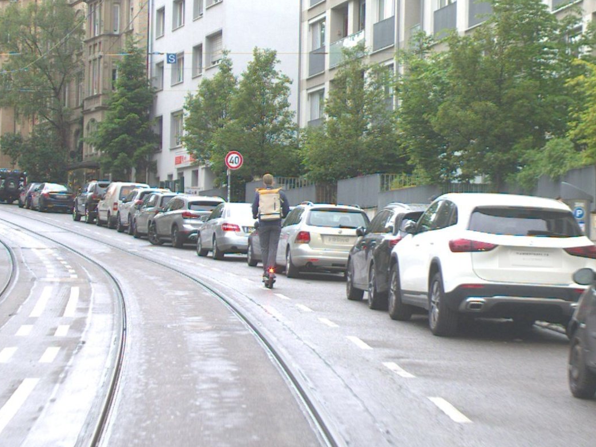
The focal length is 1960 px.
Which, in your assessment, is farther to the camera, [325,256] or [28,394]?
[325,256]

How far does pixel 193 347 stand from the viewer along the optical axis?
18345 millimetres

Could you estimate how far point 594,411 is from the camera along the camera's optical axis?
14.2m

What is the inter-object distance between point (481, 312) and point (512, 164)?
2097 centimetres

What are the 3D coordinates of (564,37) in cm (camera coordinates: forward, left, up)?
(4243, -578, 399)

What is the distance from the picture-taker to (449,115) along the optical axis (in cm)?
4235

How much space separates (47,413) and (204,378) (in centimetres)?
267

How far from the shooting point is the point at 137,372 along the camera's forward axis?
630 inches

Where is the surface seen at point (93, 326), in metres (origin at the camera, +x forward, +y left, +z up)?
(20.58, 2.15, -1.08)

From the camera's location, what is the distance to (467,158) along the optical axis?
44.9 metres

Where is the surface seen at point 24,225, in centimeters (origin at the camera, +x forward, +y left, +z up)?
(6866, 960, -9)

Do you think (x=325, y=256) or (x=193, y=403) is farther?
(x=325, y=256)

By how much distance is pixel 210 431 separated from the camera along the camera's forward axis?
12.2 m

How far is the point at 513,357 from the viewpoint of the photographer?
18.5m

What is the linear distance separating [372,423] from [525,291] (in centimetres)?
881

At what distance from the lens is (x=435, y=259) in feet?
75.2

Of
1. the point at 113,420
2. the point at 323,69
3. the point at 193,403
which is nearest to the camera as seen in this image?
the point at 113,420

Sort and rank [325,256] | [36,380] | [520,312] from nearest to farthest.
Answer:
1. [36,380]
2. [520,312]
3. [325,256]

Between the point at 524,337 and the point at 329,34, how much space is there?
59.1 m

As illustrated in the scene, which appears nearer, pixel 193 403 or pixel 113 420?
pixel 113 420

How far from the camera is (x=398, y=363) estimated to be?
56.7 feet

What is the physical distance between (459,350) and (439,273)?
357 cm

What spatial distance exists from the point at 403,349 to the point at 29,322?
4.68 metres
